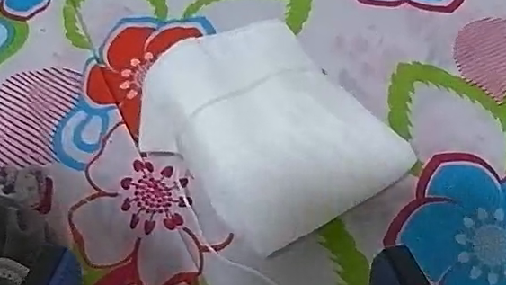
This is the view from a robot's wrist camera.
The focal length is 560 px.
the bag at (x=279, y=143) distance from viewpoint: 19 centimeters
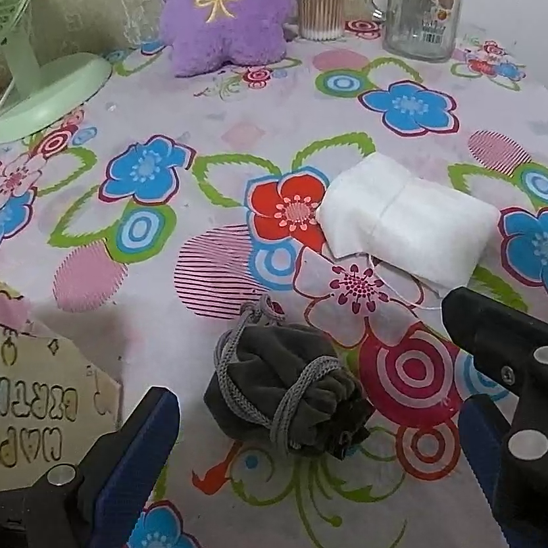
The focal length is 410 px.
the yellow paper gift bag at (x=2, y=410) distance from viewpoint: 9 centimeters
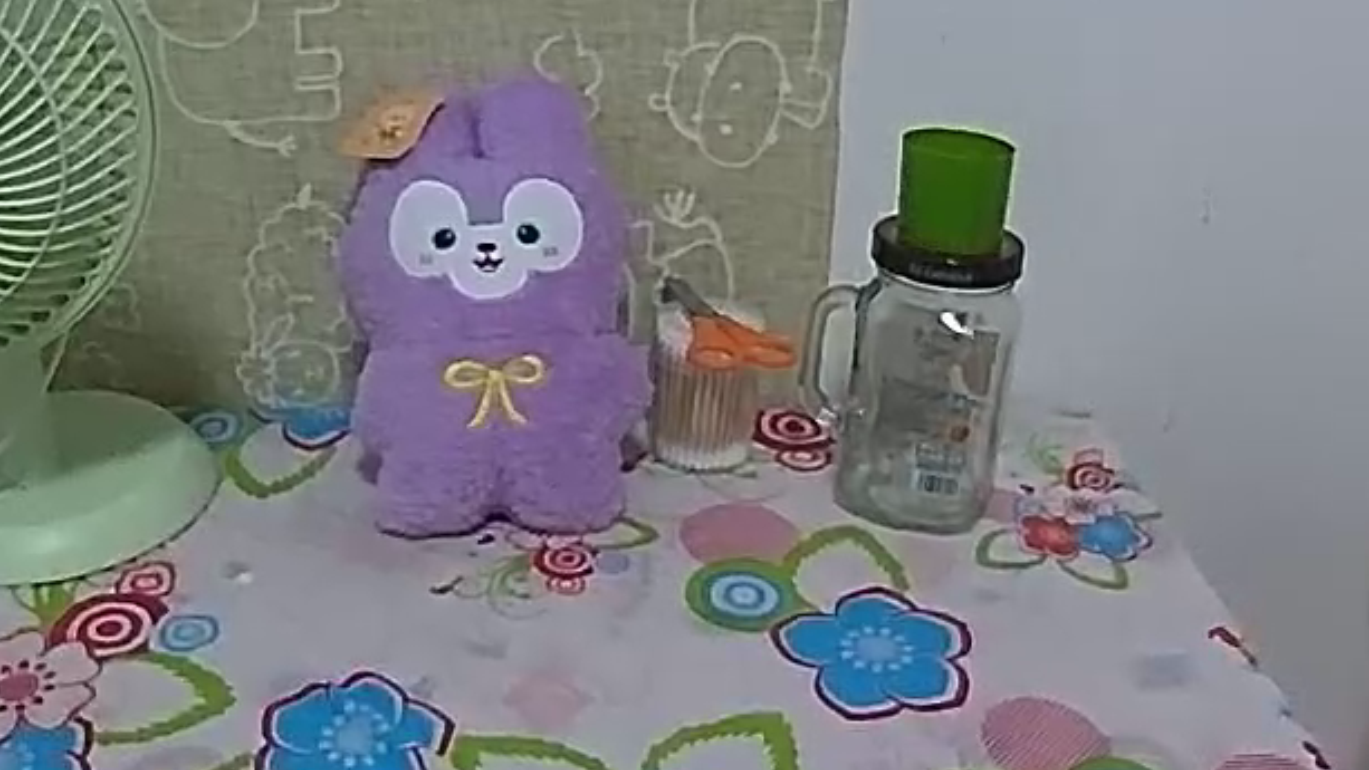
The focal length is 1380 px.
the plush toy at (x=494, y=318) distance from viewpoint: 63 centimeters
